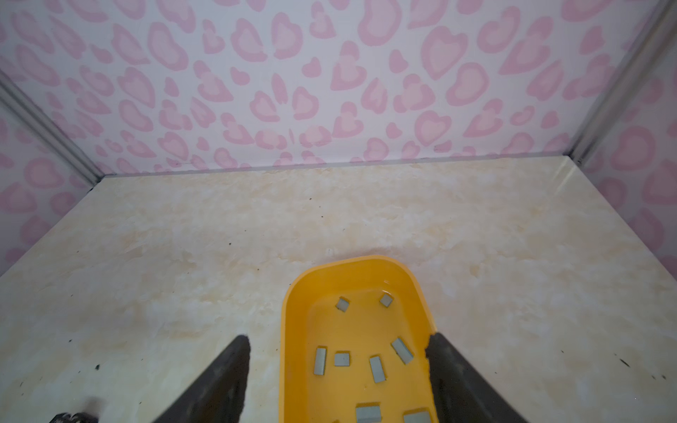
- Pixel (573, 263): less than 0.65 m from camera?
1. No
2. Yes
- 2
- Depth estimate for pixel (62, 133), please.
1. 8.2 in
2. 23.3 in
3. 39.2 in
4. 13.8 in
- 2
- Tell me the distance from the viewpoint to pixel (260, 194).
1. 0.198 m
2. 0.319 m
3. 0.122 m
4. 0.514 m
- 4
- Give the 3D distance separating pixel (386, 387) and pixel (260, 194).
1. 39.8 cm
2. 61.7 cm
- 1
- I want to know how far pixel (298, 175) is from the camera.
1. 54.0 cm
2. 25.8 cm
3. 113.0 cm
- 1
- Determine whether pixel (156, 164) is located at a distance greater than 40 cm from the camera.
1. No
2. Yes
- 2
